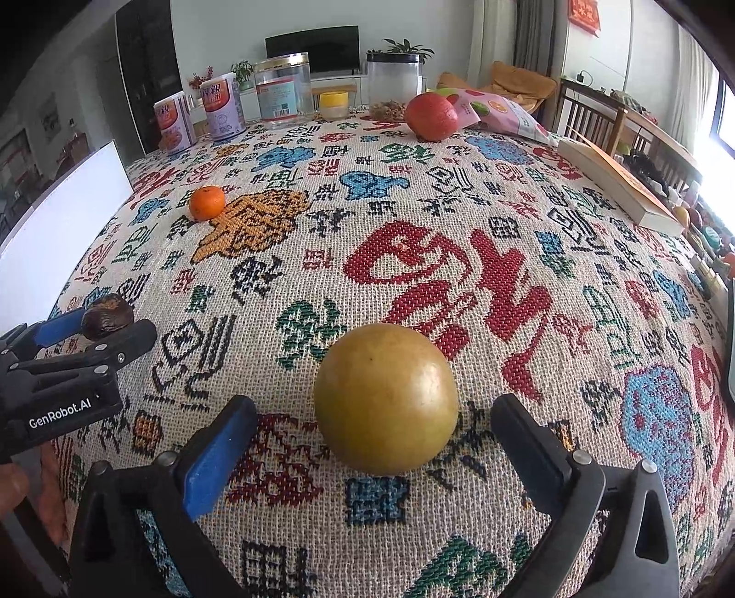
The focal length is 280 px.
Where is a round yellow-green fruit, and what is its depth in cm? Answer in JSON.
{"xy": [386, 398], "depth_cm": 7.2}
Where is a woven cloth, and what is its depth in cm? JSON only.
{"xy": [414, 258], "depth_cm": 16.4}
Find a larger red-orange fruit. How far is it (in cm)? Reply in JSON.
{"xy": [431, 116], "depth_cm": 25.8}
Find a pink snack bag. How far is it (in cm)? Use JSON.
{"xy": [496, 113], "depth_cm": 30.8}
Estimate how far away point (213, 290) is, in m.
0.153
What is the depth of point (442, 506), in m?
0.087
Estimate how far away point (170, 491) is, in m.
0.047
